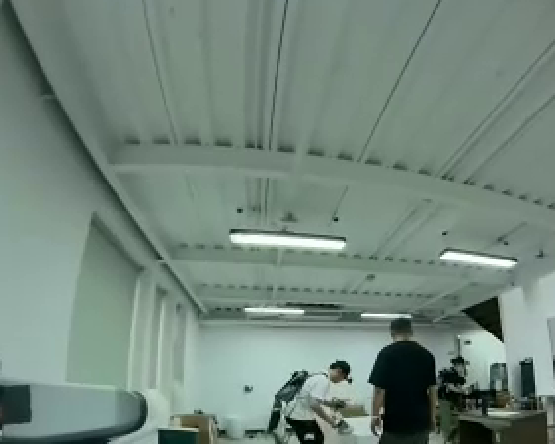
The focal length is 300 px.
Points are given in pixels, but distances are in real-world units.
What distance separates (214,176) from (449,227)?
262.1 cm

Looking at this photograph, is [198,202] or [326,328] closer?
[198,202]

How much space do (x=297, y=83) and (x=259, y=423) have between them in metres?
4.912

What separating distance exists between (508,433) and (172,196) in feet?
12.447

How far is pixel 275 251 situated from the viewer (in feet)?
13.385

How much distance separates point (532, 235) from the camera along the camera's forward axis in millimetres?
3059

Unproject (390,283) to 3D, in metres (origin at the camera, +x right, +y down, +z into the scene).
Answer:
(1.929, 0.999, 4.829)

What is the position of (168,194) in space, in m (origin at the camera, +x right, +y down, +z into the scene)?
(-1.059, -0.295, 3.018)

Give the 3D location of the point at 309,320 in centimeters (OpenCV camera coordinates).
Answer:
(54.4, 176.4, 517.3)

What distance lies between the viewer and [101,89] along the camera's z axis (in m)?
1.967

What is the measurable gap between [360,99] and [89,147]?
1.884 meters

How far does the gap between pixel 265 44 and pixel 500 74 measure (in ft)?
4.610

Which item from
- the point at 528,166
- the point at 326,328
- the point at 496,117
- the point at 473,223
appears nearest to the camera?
the point at 496,117

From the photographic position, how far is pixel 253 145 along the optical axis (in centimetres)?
243.5

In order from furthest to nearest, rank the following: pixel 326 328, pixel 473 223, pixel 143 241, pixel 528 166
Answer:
pixel 326 328 → pixel 143 241 → pixel 473 223 → pixel 528 166

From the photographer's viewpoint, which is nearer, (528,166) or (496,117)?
(496,117)

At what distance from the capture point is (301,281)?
4950 millimetres

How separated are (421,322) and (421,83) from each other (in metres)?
4.311

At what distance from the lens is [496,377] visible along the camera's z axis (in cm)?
385.8

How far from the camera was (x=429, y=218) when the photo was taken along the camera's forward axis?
3.095 meters

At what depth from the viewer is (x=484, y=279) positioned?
4.016 m

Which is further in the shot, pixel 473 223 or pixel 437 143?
pixel 473 223

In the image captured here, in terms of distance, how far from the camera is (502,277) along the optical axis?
3.921 m
